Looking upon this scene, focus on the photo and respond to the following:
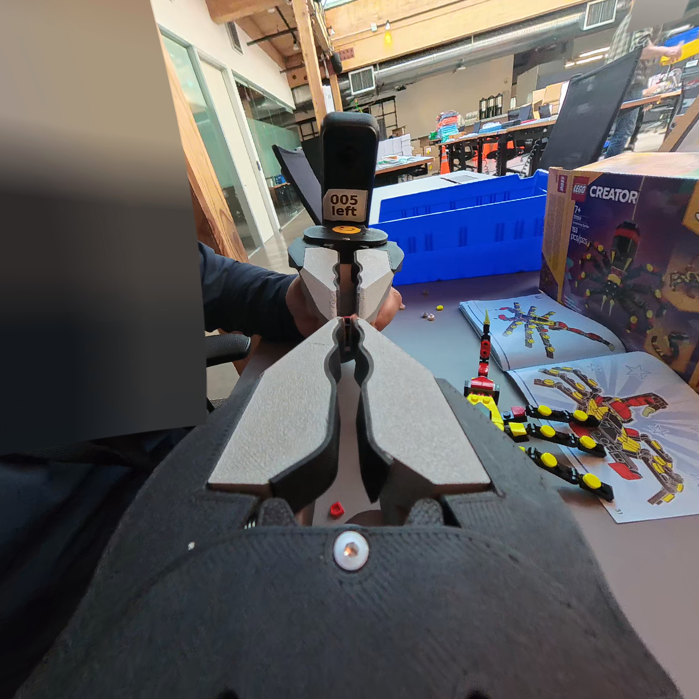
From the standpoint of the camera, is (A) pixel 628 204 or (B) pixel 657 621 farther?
(A) pixel 628 204

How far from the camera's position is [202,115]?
12.657ft

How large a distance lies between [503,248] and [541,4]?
785.0cm

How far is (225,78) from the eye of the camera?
14.235 ft

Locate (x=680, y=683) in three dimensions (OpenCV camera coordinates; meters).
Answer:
(0.127, 0.128, 0.113)

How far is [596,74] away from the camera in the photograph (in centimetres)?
116.3

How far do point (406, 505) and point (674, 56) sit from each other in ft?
19.094

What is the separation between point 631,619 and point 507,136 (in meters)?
4.927

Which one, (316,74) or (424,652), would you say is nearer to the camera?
(424,652)

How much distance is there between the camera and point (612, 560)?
14.6cm

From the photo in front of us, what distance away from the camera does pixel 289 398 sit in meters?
0.087

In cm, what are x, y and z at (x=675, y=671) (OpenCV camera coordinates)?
(12.8, 12.6, 11.5)

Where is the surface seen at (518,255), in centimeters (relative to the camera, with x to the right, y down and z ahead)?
(23.7, -13.1, 41.1)

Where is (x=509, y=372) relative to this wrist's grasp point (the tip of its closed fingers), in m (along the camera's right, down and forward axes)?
(0.140, 0.035, 0.104)

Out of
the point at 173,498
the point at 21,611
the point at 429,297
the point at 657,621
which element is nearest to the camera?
the point at 173,498

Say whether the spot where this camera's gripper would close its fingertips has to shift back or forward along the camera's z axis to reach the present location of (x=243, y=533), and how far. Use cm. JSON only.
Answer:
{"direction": "back", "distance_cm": 10.1}

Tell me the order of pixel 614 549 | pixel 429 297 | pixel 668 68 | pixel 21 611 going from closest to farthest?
pixel 614 549 < pixel 21 611 < pixel 429 297 < pixel 668 68

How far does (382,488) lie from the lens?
0.073 meters

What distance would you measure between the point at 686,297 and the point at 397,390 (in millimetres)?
238

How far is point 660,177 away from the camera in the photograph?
19.2 centimetres

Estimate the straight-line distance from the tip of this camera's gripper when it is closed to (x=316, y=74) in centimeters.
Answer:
562.5

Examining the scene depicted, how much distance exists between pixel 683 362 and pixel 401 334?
0.757 feet

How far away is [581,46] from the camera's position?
4983mm

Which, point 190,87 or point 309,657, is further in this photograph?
point 190,87

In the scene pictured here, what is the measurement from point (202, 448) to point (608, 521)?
209 millimetres

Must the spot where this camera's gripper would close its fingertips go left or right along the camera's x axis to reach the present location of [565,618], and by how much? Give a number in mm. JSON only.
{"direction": "right", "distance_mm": 32}

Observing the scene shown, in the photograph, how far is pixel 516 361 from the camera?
268 millimetres
